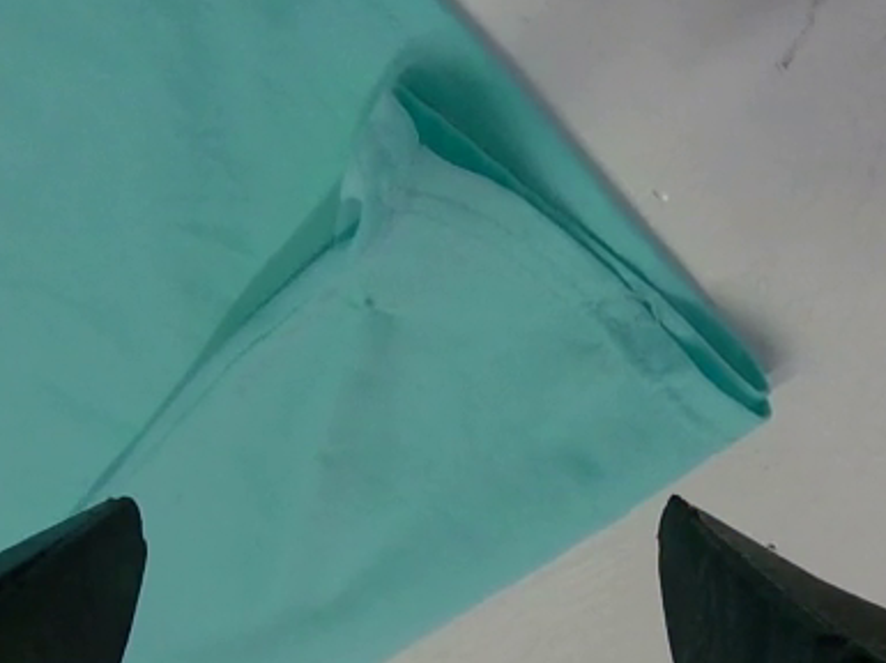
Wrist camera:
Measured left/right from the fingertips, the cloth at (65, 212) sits 9.5 centimetres to the left.
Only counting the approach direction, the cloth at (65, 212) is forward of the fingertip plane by 11.9 centimetres.
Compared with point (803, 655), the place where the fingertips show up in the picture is higher.
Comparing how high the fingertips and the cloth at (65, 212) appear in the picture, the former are lower.
